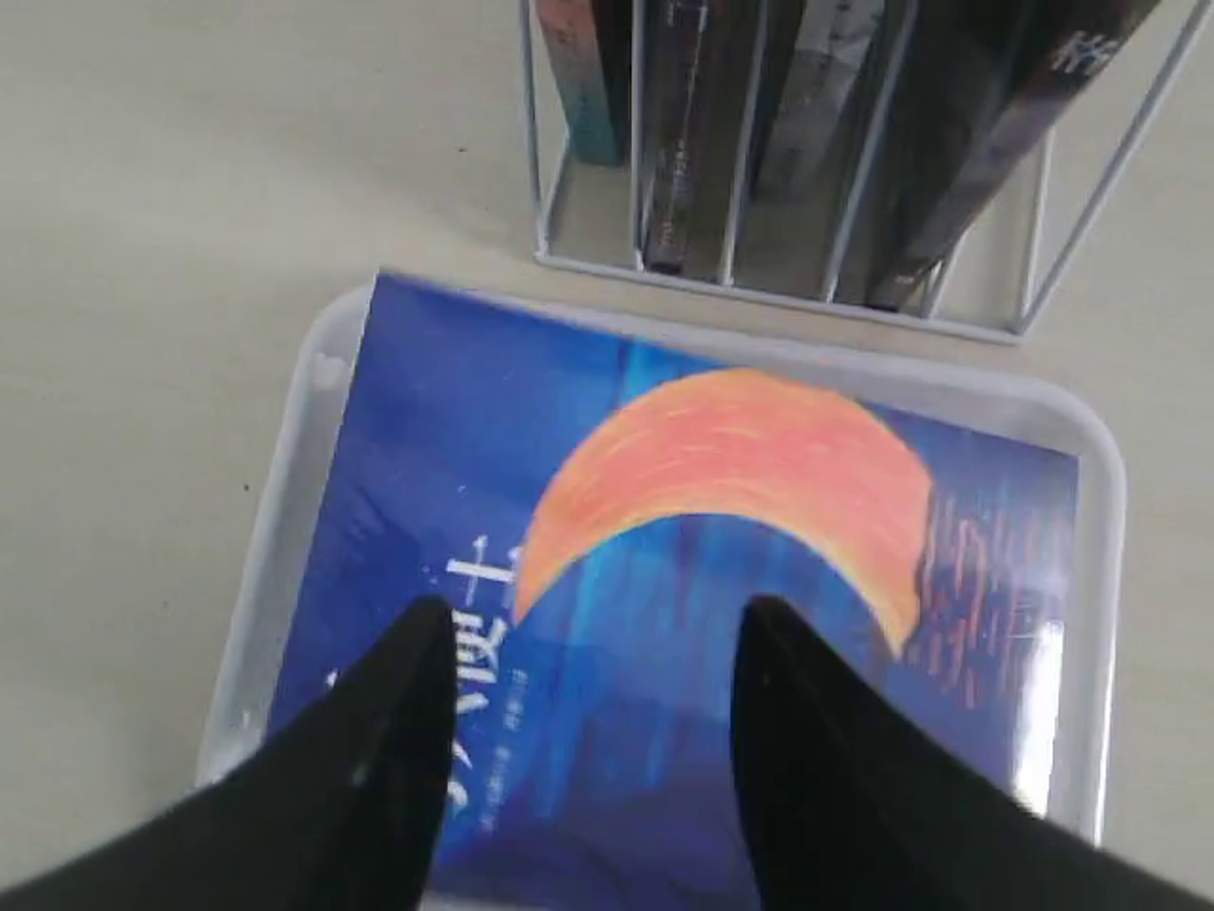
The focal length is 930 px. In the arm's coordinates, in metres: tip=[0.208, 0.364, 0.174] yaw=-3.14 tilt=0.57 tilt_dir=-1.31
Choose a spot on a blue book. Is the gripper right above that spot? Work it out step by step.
Blue book: at (596, 492)
Where the gripper would land: (660, 636)
Offset right in the image ≈ -0.015 m
Offset up in the image ≈ 0.033 m
Image right, in the arm's axes = (cos(yaw), sin(yaw)) = (cos(-3.14), sin(-3.14)) = (-1.000, -0.002)
Image up, in the arm's axes = (-sin(yaw), cos(yaw)) = (0.002, -1.000)
Move = offset right × image right + offset up × image up = -0.015 × (-1.000, -0.002) + 0.033 × (0.002, -1.000) = (0.015, -0.033) m
Goal = tip + move = (0.208, 0.364) + (0.015, -0.033) = (0.223, 0.331) m
Length of the move = √(0.015² + (-0.033)²) = 0.036 m
Lined up (within 0.02 m)? 0.036 ≥ 0.02, so no
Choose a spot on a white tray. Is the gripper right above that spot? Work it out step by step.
White tray: at (1010, 407)
Where the gripper would land: (660, 636)
Offset right in the image ≈ 0.102 m
Offset up in the image ≈ 0.069 m
Image right, in the arm's axes = (cos(yaw), sin(yaw)) = (cos(-3.14), sin(-3.14)) = (-1.000, -0.002)
Image up, in the arm's axes = (-sin(yaw), cos(yaw)) = (0.002, -1.000)
Move = offset right × image right + offset up × image up = 0.102 × (-1.000, -0.002) + 0.069 × (0.002, -1.000) = (-0.102, -0.069) m
Goal = tip + move = (0.208, 0.364) + (-0.102, -0.069) = (0.106, 0.295) m
Length of the move = √((-0.102)² + (-0.069)²) = 0.123 m
Lined up (within 0.02 m)? 0.123 ≥ 0.02, so no
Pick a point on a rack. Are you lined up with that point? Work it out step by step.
Rack: at (604, 198)
Where the gripper would land: (660, 636)
Offset right in the image ≈ -0.027 m
Offset up in the image ≈ 0.144 m
Image right, in the arm's axes = (cos(yaw), sin(yaw)) = (cos(-3.14), sin(-3.14)) = (-1.000, -0.002)
Image up, in the arm's axes = (-sin(yaw), cos(yaw)) = (0.002, -1.000)
Move = offset right × image right + offset up × image up = -0.027 × (-1.000, -0.002) + 0.144 × (0.002, -1.000) = (0.027, -0.144) m
Goal = tip + move = (0.208, 0.364) + (0.027, -0.144) = (0.235, 0.220) m
Length of the move = √(0.027² + (-0.144)²) = 0.147 m
Lined up (within 0.02 m)? 0.147 ≥ 0.02, so no
